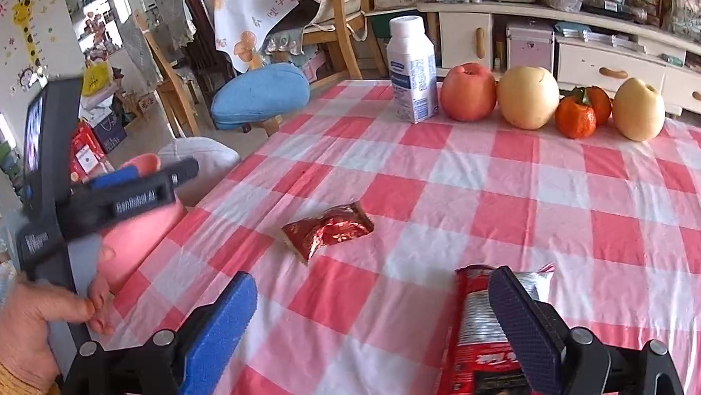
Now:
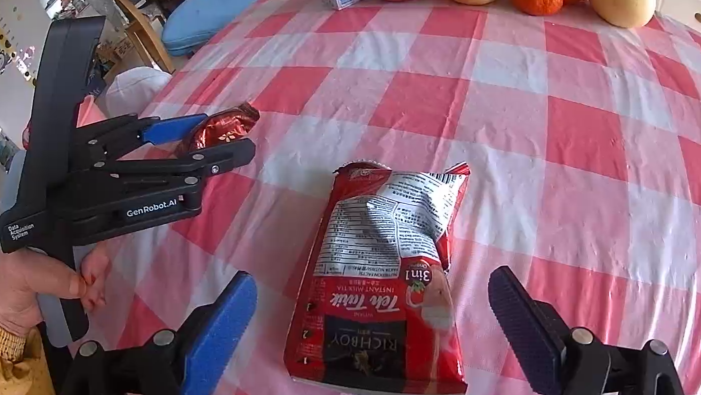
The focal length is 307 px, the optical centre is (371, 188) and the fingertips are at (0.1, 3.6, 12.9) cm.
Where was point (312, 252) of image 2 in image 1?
[452, 330]
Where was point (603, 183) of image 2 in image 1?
[630, 269]
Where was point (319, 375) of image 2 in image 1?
out of view
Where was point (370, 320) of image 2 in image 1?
[508, 369]
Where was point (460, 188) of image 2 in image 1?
[550, 282]
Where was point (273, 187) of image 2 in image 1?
[399, 281]
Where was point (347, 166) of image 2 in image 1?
[468, 267]
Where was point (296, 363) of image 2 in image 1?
out of view
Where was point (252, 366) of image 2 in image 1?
out of view
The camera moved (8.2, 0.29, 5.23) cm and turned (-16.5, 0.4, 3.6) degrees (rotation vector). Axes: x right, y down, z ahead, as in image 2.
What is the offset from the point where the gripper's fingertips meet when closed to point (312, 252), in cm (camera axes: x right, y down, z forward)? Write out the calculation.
In image 1: (452, 330)
Lens distortion: too large to triangulate
Depth: about 14.1 cm
Right of the camera = (x - centre x) * depth / focal length = (312 - 371) * 14.1 / 307 = -2.7 cm
Down from the camera = (y - centre y) * depth / focal length = (252 - 188) * 14.1 / 307 = 2.9 cm
Offset = (right, down, depth) - fingertips = (-2.7, 2.9, 14.1) - (0.1, 3.6, 12.9) = (-2.8, -0.7, 1.2) cm
Is that point where the fingertips would close? maybe
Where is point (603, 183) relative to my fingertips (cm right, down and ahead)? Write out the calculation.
In image 1: (630, 269)
Lens distortion: too large to triangulate
Depth: about 13.4 cm
Right of the camera: about 12.8 cm
Down from the camera: about -0.2 cm
Offset = (right, down, depth) - fingertips = (12.8, -0.2, 13.4) - (0.1, 3.6, 12.9) = (12.7, -3.8, 0.5) cm
Is that point where the fingertips would close? no
